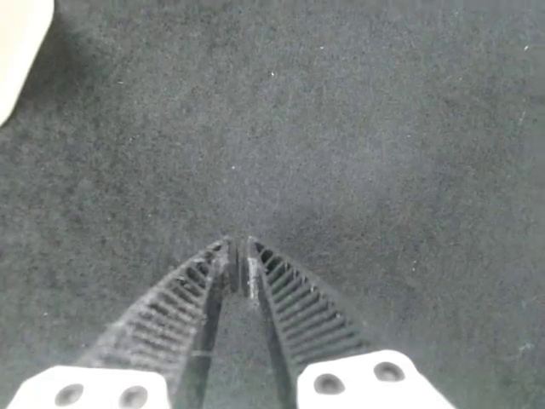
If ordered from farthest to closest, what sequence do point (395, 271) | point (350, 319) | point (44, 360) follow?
point (395, 271)
point (44, 360)
point (350, 319)

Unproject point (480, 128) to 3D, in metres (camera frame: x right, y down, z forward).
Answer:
(0.099, -0.033, 0.180)

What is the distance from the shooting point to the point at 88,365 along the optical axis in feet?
0.263

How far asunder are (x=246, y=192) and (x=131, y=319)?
0.081m

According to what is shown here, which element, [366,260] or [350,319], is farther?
[366,260]

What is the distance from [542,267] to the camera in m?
0.184

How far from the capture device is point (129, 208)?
15.7cm

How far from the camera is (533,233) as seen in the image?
184mm

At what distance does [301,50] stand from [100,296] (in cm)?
13.2

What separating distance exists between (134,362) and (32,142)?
0.362 feet

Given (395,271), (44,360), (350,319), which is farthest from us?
(395,271)

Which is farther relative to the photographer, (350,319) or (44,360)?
(44,360)

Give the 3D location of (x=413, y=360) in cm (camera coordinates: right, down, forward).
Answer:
(6.6, 7.3, 17.5)

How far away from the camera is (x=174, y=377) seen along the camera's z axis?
0.079 m

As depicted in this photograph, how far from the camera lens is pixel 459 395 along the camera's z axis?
178 millimetres

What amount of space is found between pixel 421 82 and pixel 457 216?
0.063 meters

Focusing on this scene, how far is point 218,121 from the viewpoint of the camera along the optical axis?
0.530ft

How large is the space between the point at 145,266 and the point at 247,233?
4.3 cm

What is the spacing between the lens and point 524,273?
18.3 centimetres

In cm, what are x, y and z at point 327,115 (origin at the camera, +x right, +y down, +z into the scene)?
(2.6, -3.6, 16.8)

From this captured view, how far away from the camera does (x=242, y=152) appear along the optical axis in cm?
16.3

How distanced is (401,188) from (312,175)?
4.2 centimetres

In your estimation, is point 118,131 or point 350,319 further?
point 118,131
